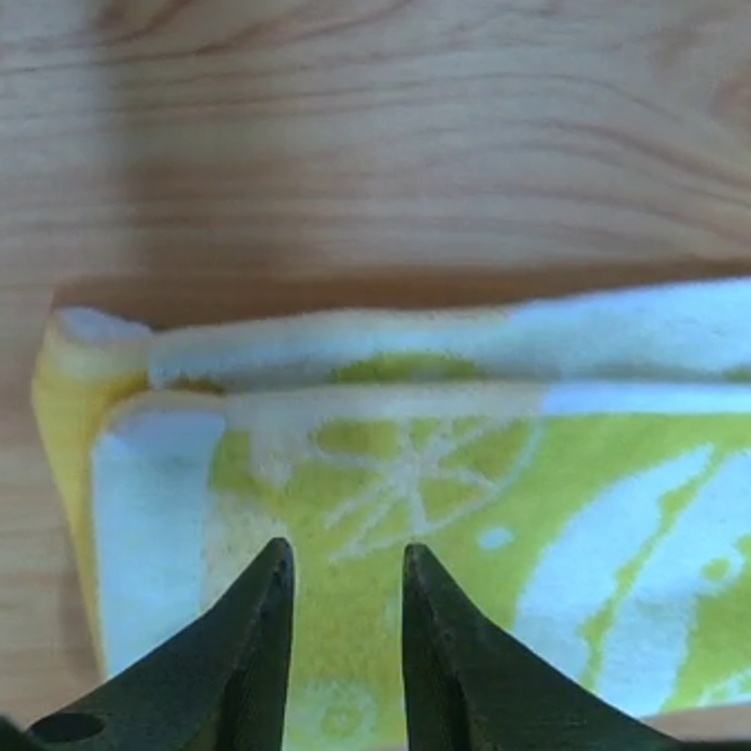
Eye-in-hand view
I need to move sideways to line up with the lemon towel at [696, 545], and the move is 7.9 cm to the right.
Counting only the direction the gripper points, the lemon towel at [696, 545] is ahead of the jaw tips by 3.0 cm.
